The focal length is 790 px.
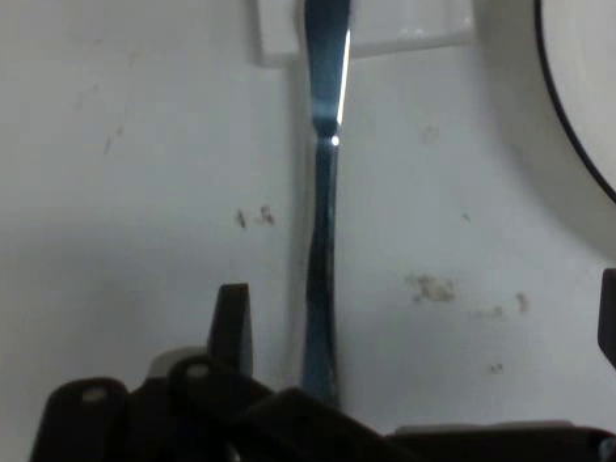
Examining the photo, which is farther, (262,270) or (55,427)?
(262,270)

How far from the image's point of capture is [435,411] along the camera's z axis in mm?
274

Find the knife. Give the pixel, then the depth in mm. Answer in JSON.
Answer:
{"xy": [325, 155], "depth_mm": 277}

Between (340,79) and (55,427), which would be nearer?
(55,427)

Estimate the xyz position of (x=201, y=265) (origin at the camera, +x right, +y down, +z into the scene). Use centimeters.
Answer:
(-3.8, 1.2, 28.2)

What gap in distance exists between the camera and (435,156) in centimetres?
27.6

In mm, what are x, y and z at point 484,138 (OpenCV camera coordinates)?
(61, -32, 275)

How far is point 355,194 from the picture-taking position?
0.913 ft

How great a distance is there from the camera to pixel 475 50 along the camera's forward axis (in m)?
0.28

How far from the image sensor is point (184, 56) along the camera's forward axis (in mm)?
285

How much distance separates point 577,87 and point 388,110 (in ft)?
0.20

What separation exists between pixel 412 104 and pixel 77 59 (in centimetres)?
12.3

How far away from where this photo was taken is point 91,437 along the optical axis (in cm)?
11.5

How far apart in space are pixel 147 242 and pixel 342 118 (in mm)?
83

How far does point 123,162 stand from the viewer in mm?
285

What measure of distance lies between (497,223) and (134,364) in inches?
5.37

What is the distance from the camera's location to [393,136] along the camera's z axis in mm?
278

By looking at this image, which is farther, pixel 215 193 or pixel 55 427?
pixel 215 193
